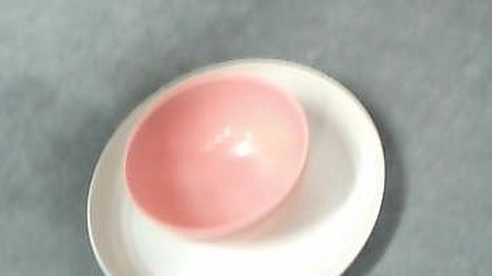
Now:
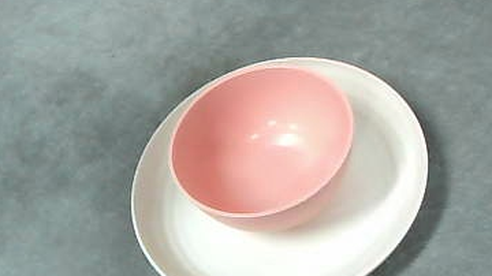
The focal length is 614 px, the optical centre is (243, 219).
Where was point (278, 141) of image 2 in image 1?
[233, 151]
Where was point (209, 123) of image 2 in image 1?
[164, 133]
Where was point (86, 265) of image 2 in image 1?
out of view
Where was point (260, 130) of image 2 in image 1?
[215, 140]
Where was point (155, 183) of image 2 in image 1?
[111, 194]
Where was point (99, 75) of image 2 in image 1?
[49, 81]
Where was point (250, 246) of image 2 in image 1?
[212, 257]
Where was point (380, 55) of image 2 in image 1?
[335, 54]
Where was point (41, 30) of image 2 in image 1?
out of view
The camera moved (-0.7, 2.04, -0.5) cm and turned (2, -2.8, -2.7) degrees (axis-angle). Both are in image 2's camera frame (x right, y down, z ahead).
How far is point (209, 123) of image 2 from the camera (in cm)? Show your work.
Same point in image 1: (164, 133)
Lens distortion: small
Without the rotation = (164, 133) rotated by (-2, 2.8, 2.7) degrees = (198, 152)
Parallax in y = 152 - 123 = 29 px
Pixels from centre = 152 - 219 = -67 px
Depth = (focal length * move down - pixels from centre * move ahead) / parallax = (614 * 2.04 - (-67) * (-0.5)) / 29 = (1252.56 - 33.5) / 29 = 1219.06 / 29 = 42.0 cm
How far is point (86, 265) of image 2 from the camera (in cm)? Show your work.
Same point in image 1: out of view, so can't triangulate
Depth by eye: about 44.6 cm
